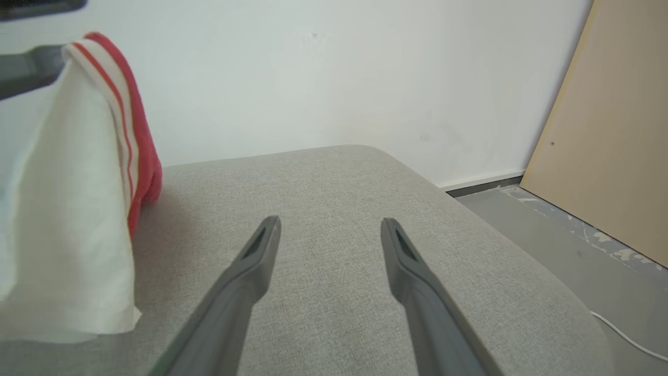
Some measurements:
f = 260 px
From where the picture was taken, pixel (505, 279) is about 9.1 inches away.
Seen from the camera, pixel (380, 35) lies at a depth of 23.2 inches.
Between pixel (270, 152) and pixel (380, 35), the distance is 14.9 inches.
Depth-wise, of pixel (286, 274) and pixel (572, 99), the nearer is pixel (286, 274).
The image puts pixel (305, 350) at a depth of 6.8 inches.
Between pixel (320, 162) and pixel (270, 152), the object deeper in the scene is pixel (270, 152).
